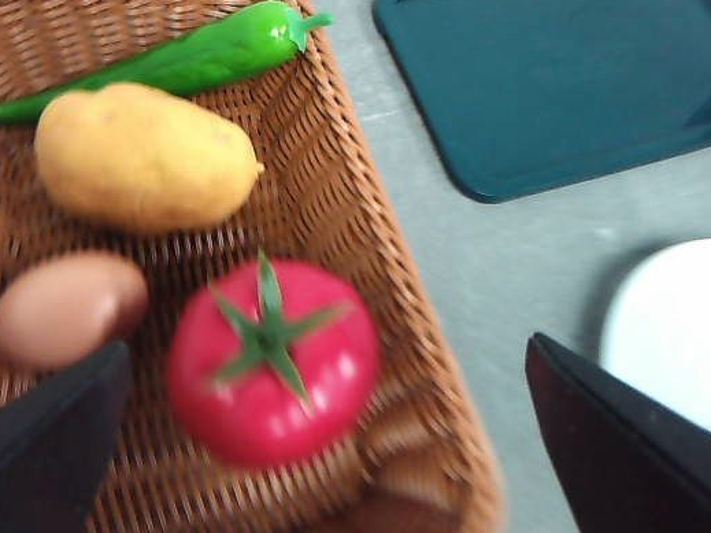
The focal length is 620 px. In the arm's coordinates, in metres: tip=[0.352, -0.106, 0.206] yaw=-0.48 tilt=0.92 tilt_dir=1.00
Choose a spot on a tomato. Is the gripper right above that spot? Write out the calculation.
Tomato: at (273, 358)
Where the gripper would land: (295, 458)
Gap right in the image: about -0.010 m
Gap up in the image: about 0.030 m
Image right, in the arm's axes = (cos(yaw), sin(yaw)) = (cos(-0.48), sin(-0.48)) = (0.887, -0.462)
Image up, in the arm's axes = (-sin(yaw), cos(yaw)) = (0.462, 0.887)
Move = gap right * image right + gap up * image up = -0.010 * (0.887, -0.462) + 0.030 * (0.462, 0.887) = (0.005, 0.031) m
Goal = tip + move = (0.352, -0.106) + (0.005, 0.031) = (0.357, -0.075) m
Distance to move = sqrt(0.005^2 + 0.031^2) = 0.031 m
Lined up (within 0.02 m)? 0.031 >= 0.02, so no
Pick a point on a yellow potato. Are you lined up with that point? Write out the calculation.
Yellow potato: at (144, 158)
Where the gripper would land: (295, 458)
Gap right in the image: about -0.067 m
Gap up in the image: about 0.114 m
Image right, in the arm's axes = (cos(yaw), sin(yaw)) = (cos(-0.48), sin(-0.48)) = (0.887, -0.462)
Image up, in the arm's axes = (-sin(yaw), cos(yaw)) = (0.462, 0.887)
Move = gap right * image right + gap up * image up = -0.067 * (0.887, -0.462) + 0.114 * (0.462, 0.887) = (-0.007, 0.132) m
Goal = tip + move = (0.352, -0.106) + (-0.007, 0.132) = (0.345, 0.026) m
Distance to move = sqrt((-0.007)^2 + 0.132^2) = 0.132 m
Lined up (within 0.02 m)? 0.132 >= 0.02, so no
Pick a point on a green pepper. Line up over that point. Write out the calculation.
Green pepper: at (178, 63)
Where the gripper would land: (295, 458)
Gap right in the image: about -0.063 m
Gap up in the image: about 0.179 m
Image right, in the arm's axes = (cos(yaw), sin(yaw)) = (cos(-0.48), sin(-0.48)) = (0.887, -0.462)
Image up, in the arm's axes = (-sin(yaw), cos(yaw)) = (0.462, 0.887)
Move = gap right * image right + gap up * image up = -0.063 * (0.887, -0.462) + 0.179 * (0.462, 0.887) = (0.027, 0.188) m
Goal = tip + move = (0.352, -0.106) + (0.027, 0.188) = (0.379, 0.082) m
Distance to move = sqrt(0.027^2 + 0.188^2) = 0.190 m
Lined up before the move (within 0.02 m)? 0.190 >= 0.02, so no
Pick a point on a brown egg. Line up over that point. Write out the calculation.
Brown egg: at (66, 308)
Where the gripper would land: (295, 458)
Gap right in the image: about -0.091 m
Gap up in the image: about 0.056 m
Image right, in the arm's axes = (cos(yaw), sin(yaw)) = (cos(-0.48), sin(-0.48)) = (0.887, -0.462)
Image up, in the arm's axes = (-sin(yaw), cos(yaw)) = (0.462, 0.887)
Move = gap right * image right + gap up * image up = -0.091 * (0.887, -0.462) + 0.056 * (0.462, 0.887) = (-0.055, 0.092) m
Goal = tip + move = (0.352, -0.106) + (-0.055, 0.092) = (0.297, -0.014) m
Distance to move = sqrt((-0.055)^2 + 0.092^2) = 0.107 m
Lined up before the move (within 0.02 m)? 0.107 >= 0.02, so no
